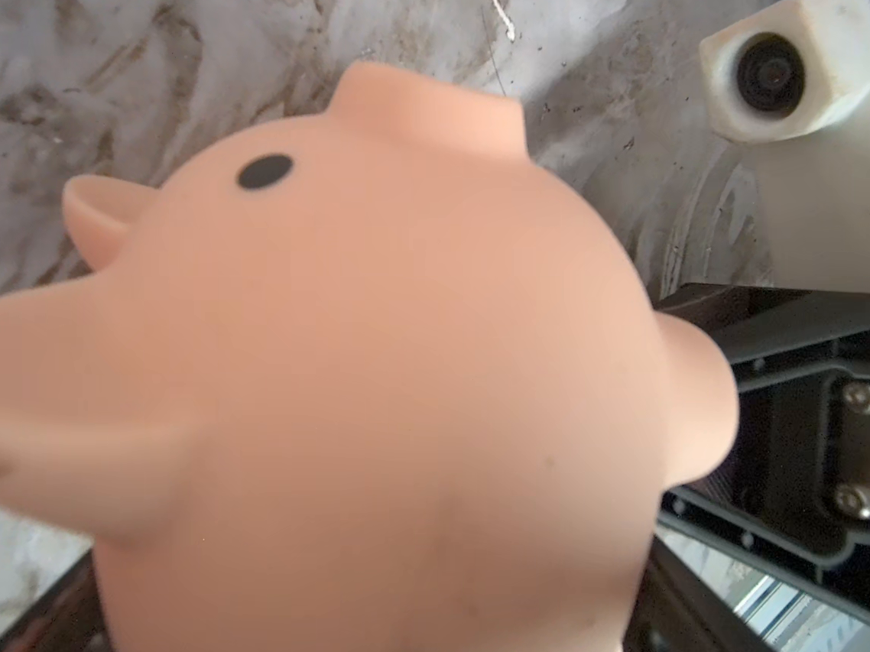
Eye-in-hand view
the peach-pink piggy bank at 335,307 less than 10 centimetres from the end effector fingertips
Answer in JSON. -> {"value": true}
